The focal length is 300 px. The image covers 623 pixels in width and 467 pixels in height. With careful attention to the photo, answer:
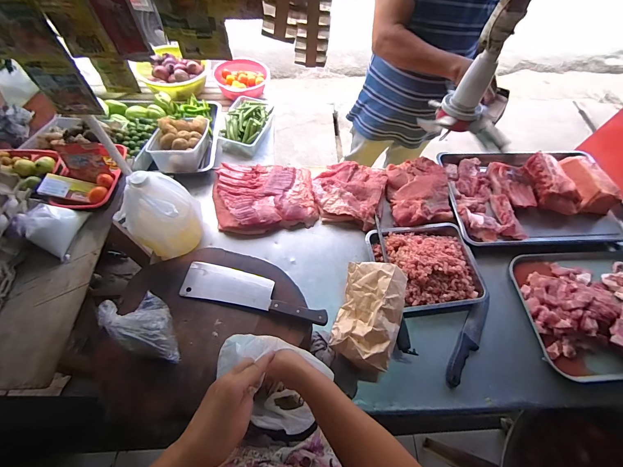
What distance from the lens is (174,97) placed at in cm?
113.6

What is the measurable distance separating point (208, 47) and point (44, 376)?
695 millimetres

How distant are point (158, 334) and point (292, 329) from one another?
0.929ft

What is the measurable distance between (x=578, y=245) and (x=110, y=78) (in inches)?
50.93

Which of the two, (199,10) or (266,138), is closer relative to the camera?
(199,10)

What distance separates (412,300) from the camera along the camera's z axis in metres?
0.814

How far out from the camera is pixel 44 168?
30.25 inches

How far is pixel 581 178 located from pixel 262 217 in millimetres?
1058

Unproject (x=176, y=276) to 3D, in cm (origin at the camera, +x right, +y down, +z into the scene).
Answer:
(-33.6, 10.6, 73.2)

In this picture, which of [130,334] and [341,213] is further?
[341,213]

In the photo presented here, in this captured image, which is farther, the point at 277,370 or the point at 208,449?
the point at 277,370

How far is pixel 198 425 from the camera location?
34.2cm

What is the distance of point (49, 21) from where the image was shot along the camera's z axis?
462 mm

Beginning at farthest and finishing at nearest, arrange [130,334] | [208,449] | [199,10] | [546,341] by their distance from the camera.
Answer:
[546,341] → [130,334] → [199,10] → [208,449]

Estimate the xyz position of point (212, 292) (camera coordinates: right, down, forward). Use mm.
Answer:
(-242, 144, 723)

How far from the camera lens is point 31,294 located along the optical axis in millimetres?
655

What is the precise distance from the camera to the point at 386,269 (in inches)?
29.04

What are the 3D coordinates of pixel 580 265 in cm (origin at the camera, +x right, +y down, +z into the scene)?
(82.8, 9.9, 90.8)

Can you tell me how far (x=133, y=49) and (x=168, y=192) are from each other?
295mm

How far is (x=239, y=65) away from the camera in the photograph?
1.268 metres

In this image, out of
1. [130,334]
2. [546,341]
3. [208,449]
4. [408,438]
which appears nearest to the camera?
[208,449]

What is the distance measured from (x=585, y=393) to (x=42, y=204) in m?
1.395

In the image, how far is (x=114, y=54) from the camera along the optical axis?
0.508 m
